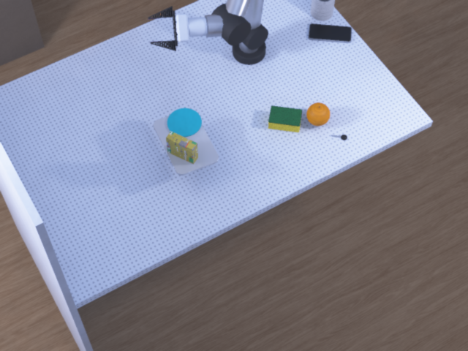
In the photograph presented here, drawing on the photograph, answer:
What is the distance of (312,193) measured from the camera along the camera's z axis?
3.583m

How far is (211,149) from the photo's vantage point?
8.449 feet

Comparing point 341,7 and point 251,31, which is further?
point 341,7

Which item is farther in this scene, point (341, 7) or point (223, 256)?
point (341, 7)

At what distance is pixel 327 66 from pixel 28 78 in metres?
0.969

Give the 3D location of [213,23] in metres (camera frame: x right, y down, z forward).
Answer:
(-0.057, -0.429, 2.469)

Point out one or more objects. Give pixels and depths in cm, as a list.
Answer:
- coaster [184, 122]: 262.2 cm
- phone [330, 33]: 291.6 cm

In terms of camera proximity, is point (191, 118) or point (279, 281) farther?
point (279, 281)

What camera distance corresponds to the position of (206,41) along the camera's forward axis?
2.910 meters

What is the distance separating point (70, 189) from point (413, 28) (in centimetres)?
207.5

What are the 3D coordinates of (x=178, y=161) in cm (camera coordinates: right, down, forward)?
(-16.3, -4.2, 255.4)

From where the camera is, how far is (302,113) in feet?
9.033

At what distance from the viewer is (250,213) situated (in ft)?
8.411

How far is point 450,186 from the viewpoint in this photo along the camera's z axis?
11.809 feet

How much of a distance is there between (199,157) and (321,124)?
1.338 feet

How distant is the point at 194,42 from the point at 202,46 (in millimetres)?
33

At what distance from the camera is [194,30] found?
2.466 m

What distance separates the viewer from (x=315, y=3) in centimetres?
290.0
